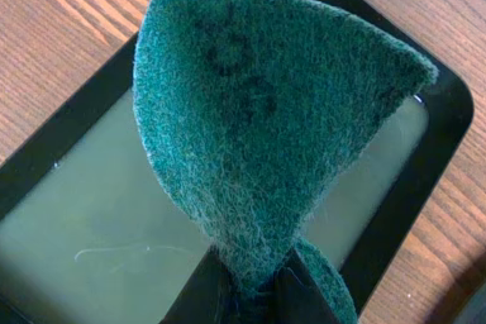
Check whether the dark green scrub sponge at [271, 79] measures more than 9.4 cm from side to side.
no
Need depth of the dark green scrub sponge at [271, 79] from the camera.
7.9 cm
